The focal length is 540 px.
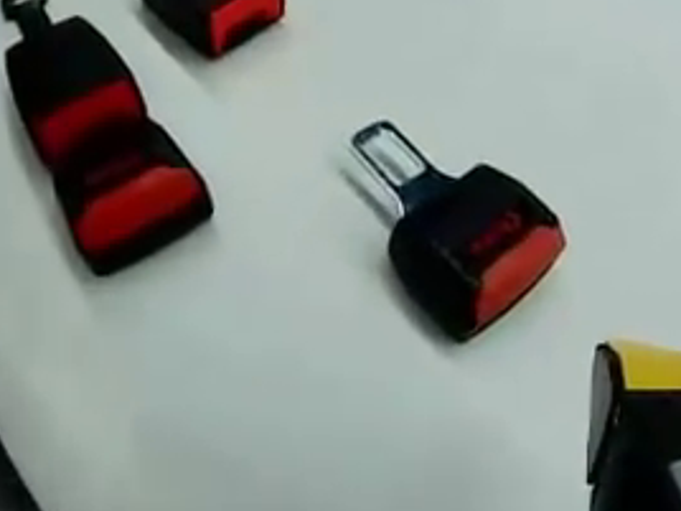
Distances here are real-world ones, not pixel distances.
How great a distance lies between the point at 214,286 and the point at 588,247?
0.511ft

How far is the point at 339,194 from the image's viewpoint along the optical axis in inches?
8.75

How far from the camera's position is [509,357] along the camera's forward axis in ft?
0.632

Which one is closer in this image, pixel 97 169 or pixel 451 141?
pixel 97 169

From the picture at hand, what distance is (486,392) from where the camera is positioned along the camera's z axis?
0.608 ft

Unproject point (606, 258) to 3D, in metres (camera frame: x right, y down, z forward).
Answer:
(0.116, 0.007, 0.217)

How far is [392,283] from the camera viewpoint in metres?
0.205

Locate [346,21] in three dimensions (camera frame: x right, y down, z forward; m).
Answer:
(0.006, -0.129, 0.280)

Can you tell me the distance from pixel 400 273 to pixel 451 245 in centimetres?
2.5

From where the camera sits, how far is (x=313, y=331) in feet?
0.631

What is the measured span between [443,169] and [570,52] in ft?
0.433

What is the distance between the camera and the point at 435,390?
185 millimetres

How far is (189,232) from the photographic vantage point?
20.7 centimetres

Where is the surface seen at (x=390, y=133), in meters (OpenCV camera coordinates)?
(0.021, -0.051, 0.224)

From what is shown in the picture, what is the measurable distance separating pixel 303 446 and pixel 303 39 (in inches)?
7.96

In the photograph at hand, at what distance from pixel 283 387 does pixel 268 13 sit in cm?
18.3

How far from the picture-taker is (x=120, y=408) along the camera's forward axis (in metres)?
0.171

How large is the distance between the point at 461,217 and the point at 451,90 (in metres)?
0.100

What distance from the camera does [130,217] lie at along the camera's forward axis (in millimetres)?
178

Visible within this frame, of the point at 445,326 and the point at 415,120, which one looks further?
the point at 415,120
